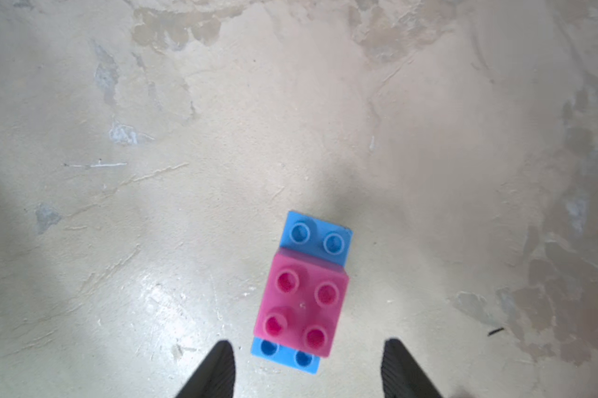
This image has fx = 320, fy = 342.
What's the camera depth reading for the blue brick @ column 314, row 237? In inches, please. Round it.
Its depth is about 6 inches.
how wide is the pink studded plastic brick @ column 299, row 315, more than 1.7 inches? (Y/N)
N
